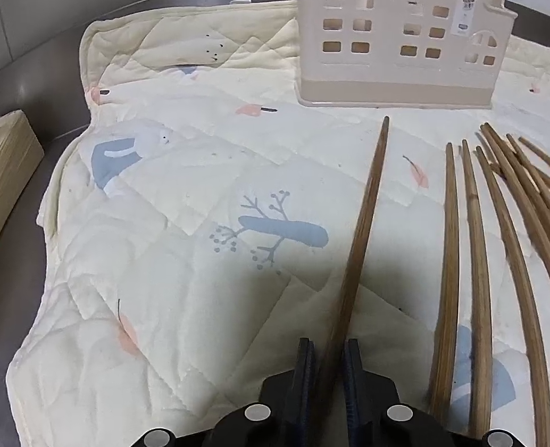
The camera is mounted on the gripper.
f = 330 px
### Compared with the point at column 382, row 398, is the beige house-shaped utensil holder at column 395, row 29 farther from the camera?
yep

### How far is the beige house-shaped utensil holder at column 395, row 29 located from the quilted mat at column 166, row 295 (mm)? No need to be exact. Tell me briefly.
They're about 238 mm apart.

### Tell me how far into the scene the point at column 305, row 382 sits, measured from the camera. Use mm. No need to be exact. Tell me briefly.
Close to 90 mm.

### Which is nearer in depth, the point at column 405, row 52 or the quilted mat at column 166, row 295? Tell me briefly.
The quilted mat at column 166, row 295, it seems.

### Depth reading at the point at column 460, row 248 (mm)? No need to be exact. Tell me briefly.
About 149 mm.

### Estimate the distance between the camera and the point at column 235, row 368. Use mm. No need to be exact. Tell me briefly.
The depth is 120 mm.

